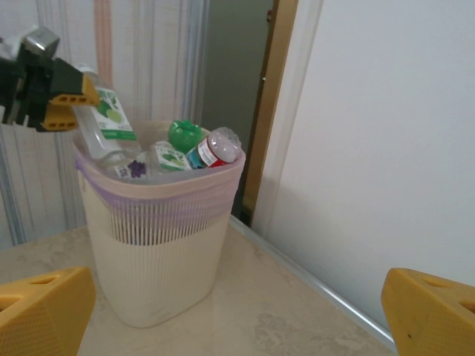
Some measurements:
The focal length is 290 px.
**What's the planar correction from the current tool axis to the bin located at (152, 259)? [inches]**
The gripper should go 5.3 in left and 9.8 in down.

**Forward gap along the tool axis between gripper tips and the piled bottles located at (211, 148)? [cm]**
Looks like 38.0 cm.

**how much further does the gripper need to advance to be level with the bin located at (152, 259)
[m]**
The bin located at (152, 259): 0.278 m.

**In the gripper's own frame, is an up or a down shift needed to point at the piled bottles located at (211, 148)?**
Move the gripper down.

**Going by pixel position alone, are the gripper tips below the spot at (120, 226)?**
Yes.

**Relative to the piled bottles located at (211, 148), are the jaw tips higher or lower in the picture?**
In the picture, the jaw tips appear lower than the piled bottles located at (211, 148).

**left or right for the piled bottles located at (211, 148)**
I'm going with left.

